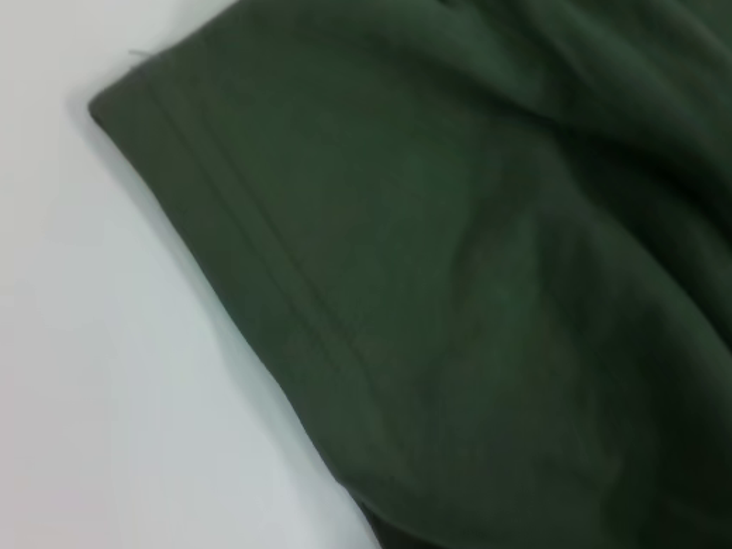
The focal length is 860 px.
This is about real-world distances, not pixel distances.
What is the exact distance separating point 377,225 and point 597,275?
0.053 m

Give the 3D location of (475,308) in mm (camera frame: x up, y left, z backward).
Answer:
(-8, -26, -203)

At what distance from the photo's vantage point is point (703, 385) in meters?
0.198

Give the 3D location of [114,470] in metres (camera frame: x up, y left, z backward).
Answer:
(-0.041, 0.053, -0.180)

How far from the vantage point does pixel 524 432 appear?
0.659ft

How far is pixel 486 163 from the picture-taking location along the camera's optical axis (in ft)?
0.675

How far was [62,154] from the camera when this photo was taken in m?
0.189

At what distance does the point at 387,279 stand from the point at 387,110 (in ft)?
0.130

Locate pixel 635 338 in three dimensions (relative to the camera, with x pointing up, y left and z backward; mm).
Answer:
(-15, -63, -201)

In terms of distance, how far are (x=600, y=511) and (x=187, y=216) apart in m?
0.117

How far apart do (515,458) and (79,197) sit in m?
0.115

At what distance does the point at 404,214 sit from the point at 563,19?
5.7 centimetres

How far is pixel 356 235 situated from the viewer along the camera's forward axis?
199mm

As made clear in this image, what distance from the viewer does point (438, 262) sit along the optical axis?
203 millimetres

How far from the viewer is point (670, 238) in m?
0.205

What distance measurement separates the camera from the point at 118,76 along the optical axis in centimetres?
19.5

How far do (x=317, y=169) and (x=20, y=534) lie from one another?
9.9cm

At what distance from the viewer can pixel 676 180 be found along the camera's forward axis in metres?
0.203
